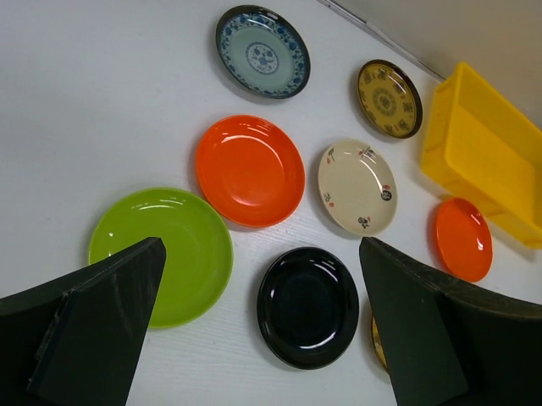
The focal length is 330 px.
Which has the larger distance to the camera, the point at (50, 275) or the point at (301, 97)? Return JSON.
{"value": "point at (301, 97)"}

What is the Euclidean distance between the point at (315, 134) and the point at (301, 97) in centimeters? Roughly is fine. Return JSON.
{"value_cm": 6}

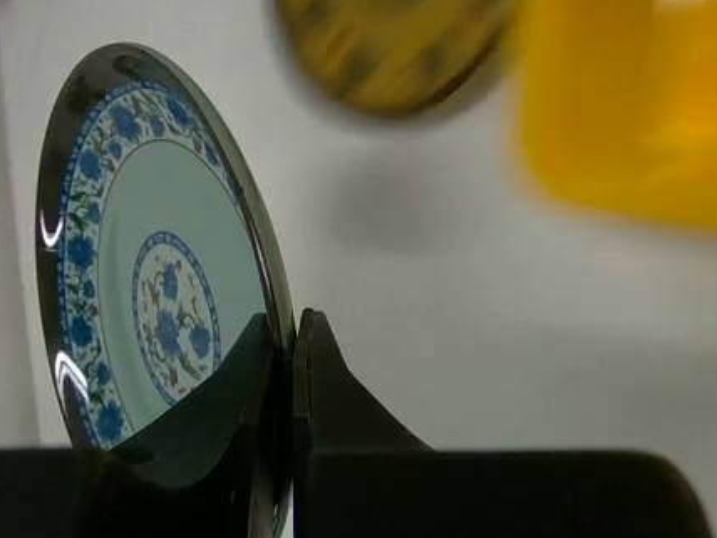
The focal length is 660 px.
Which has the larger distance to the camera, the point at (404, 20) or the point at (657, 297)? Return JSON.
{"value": "point at (404, 20)"}

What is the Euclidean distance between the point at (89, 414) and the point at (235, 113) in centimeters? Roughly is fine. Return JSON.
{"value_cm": 21}

